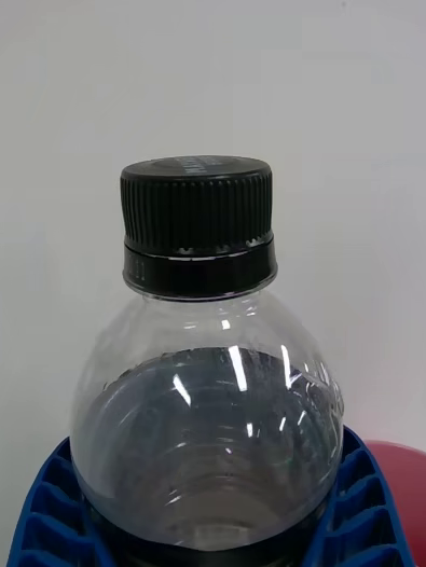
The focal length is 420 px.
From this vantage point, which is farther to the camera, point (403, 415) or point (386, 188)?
point (403, 415)

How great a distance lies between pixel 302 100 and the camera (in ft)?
1.053

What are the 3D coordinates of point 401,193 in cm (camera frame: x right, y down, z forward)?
(16.8, -8.0, 37.6)

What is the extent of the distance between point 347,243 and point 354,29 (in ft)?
0.545

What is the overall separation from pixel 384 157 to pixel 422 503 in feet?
1.152

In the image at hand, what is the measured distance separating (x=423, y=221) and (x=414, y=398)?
219 millimetres

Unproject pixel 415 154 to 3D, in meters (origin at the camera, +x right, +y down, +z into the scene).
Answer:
(0.179, -0.114, 0.375)

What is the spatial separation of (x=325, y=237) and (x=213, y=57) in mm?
158

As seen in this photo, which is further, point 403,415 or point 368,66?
point 403,415

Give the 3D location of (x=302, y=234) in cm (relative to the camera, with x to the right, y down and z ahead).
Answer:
(7.0, -3.9, 33.5)

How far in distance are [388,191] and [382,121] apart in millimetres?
58

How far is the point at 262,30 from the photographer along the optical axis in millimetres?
310

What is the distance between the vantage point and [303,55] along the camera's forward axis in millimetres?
319

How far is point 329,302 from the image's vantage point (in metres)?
0.366

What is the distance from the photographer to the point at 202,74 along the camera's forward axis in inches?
11.86

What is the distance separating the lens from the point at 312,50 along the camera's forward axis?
32.0 cm

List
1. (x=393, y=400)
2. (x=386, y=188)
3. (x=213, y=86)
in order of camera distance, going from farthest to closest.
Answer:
(x=393, y=400)
(x=386, y=188)
(x=213, y=86)

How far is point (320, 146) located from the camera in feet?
1.076

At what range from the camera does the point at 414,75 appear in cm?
35.7

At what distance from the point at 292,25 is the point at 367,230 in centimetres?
17.0

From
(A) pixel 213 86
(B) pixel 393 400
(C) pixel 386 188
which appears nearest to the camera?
(A) pixel 213 86

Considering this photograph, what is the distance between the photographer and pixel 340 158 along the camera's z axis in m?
0.336
